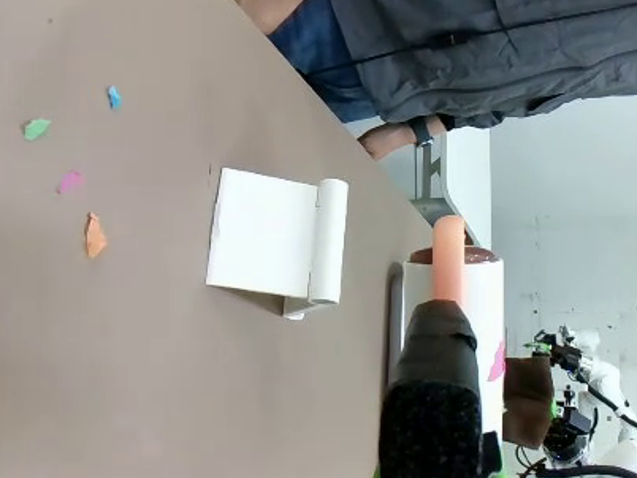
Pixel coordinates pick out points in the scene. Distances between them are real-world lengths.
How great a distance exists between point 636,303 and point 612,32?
3.370 metres

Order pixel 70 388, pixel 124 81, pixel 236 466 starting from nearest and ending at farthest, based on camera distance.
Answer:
pixel 70 388 < pixel 124 81 < pixel 236 466

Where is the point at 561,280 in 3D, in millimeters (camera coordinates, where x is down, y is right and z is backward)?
(273, 1677, -3734)

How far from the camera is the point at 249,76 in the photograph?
21.06 inches

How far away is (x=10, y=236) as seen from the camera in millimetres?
297

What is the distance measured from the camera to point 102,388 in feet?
1.147

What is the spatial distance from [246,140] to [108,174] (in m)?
0.181

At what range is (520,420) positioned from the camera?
84.5 centimetres

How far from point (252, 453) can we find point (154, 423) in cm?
13.8

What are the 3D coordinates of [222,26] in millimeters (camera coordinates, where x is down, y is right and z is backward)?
(-194, -90, -497)

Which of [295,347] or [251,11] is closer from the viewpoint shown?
[295,347]

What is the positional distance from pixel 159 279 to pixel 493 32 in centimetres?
55.2

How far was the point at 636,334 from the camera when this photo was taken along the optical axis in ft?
11.157

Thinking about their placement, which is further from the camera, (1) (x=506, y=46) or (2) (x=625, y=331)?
(2) (x=625, y=331)

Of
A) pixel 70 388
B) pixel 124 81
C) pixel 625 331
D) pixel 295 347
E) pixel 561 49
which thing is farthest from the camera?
pixel 625 331

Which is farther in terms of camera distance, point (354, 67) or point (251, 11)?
point (354, 67)

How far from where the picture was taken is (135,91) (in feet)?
1.300

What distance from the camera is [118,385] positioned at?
36.4cm

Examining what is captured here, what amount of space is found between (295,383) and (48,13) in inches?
16.57

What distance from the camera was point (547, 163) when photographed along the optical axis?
320.7cm

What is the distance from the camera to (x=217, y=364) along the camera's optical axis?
46.6 cm

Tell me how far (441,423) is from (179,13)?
0.435m

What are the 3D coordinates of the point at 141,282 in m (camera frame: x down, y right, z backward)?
(0.029, -0.126, -0.395)
